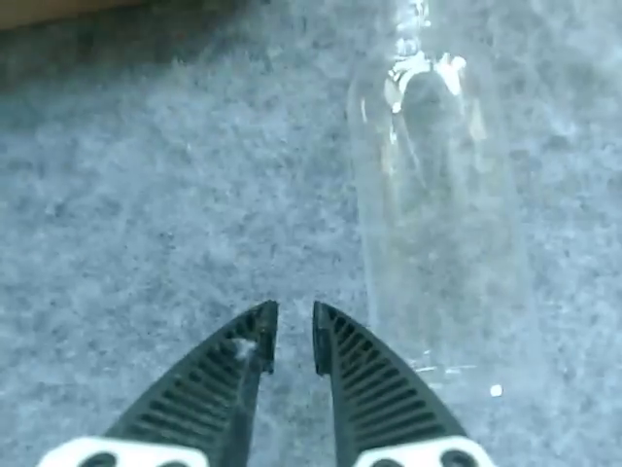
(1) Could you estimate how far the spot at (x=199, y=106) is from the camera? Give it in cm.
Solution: 14.6 centimeters
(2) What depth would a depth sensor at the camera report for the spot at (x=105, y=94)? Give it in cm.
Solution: 14.7 centimeters
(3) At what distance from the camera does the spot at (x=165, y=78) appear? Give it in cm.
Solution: 14.7 centimeters
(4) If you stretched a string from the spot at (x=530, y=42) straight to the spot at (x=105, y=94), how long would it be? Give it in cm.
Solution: 14.4 centimeters
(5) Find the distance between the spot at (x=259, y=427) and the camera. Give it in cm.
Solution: 13.1 centimeters
